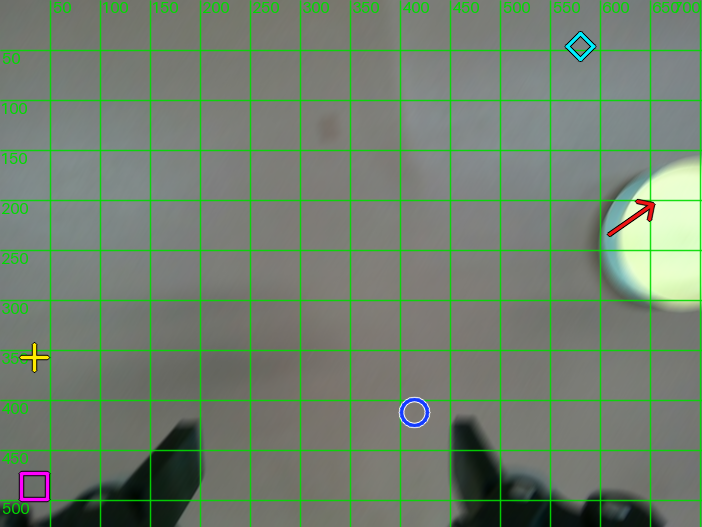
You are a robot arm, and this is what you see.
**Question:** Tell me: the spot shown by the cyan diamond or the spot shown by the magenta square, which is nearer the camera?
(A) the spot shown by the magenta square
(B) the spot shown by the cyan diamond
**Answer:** B

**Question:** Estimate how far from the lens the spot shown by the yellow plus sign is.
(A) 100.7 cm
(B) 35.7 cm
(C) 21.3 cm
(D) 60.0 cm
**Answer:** D

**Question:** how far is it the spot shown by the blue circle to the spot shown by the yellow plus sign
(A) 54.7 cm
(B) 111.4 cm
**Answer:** A

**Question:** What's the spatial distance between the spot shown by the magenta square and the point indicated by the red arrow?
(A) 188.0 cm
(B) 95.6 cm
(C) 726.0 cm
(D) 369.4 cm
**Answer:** B

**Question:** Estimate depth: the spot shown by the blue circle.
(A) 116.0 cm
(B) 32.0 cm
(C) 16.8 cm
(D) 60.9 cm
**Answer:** D

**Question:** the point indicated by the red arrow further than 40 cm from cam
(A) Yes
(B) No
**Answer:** A

